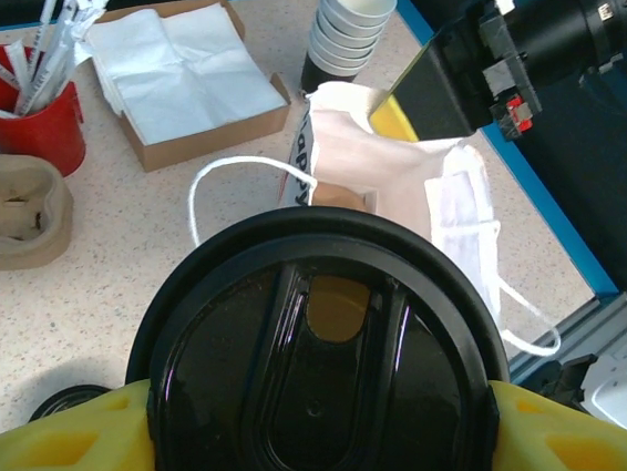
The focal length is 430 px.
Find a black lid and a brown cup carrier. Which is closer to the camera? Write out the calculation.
Black lid: at (319, 376), depth ≈ 8.9 cm
Brown cup carrier: at (17, 198), depth ≈ 44.7 cm
Comparison: 8.9 < 44.7
Answer: black lid
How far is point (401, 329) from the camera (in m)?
0.088
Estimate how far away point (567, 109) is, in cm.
68.5
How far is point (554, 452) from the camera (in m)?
0.064
